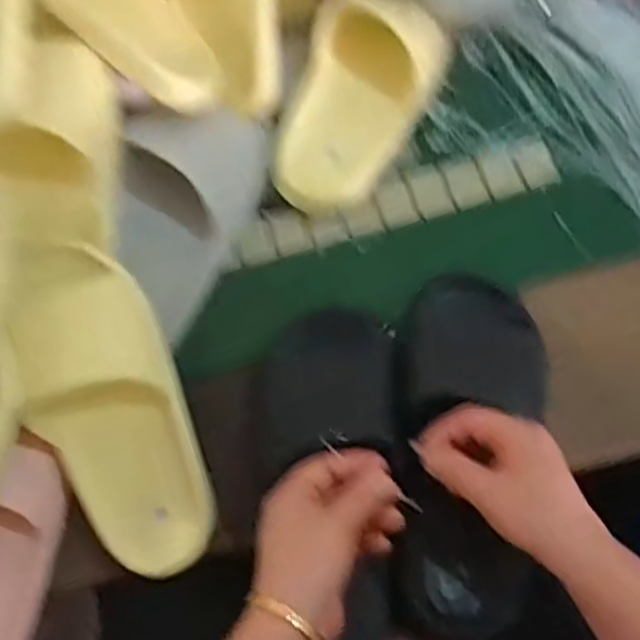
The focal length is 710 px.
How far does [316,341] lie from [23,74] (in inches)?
10.28

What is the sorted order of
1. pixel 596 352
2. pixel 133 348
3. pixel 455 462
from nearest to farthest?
pixel 455 462 → pixel 133 348 → pixel 596 352

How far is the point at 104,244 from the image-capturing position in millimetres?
537

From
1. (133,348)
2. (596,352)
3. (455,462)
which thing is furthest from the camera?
(596,352)

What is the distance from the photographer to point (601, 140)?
0.610 meters

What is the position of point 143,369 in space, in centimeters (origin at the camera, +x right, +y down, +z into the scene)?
(-12.3, 3.6, 49.8)

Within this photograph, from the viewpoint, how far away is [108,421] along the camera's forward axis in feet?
1.592

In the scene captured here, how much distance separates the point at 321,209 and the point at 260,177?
0.182ft

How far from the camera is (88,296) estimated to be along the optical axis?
50.2 centimetres

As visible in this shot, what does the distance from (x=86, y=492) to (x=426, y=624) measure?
25.4cm

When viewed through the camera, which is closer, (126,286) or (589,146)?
(126,286)

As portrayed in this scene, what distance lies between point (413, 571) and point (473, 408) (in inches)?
4.91

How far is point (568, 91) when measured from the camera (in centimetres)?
62.4

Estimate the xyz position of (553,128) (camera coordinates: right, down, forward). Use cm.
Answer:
(19.7, -15.8, 61.7)

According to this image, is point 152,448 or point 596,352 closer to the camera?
point 152,448

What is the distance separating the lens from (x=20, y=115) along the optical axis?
48.5 cm

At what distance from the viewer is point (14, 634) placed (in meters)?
0.494

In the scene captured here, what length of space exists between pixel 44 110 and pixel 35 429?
215mm

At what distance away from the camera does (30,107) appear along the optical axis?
489mm

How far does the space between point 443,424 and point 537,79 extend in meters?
0.333

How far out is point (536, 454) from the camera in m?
0.442

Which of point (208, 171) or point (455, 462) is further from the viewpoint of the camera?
point (208, 171)

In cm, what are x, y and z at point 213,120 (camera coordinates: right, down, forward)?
(-8.4, -15.6, 58.2)
